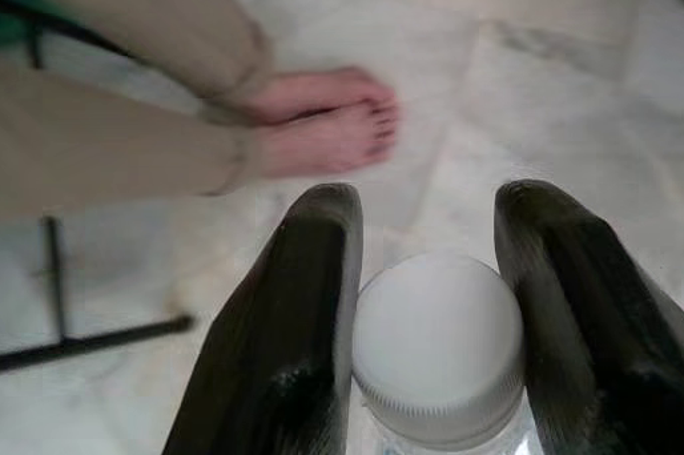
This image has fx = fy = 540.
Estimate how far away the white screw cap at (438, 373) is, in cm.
8.1
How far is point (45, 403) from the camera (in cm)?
80.9
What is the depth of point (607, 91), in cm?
70.8
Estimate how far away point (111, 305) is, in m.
0.807
